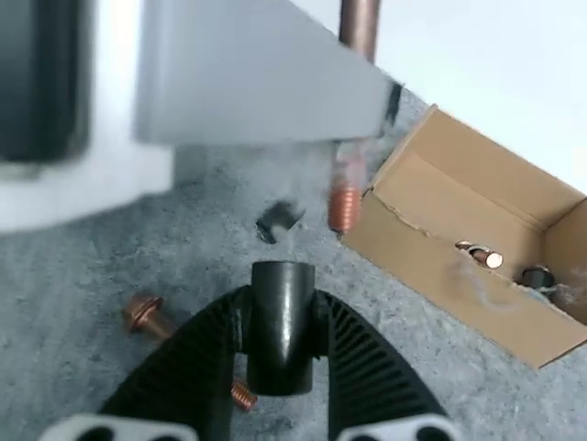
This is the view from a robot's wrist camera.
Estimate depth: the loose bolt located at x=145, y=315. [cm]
~19.4 centimeters
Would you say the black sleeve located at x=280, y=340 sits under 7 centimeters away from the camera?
no
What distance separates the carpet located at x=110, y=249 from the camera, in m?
~0.220 meters
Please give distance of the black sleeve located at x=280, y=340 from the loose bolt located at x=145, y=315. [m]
~0.104 meters
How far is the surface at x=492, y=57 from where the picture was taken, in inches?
~16.3 inches
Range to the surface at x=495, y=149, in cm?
~34.3 centimeters
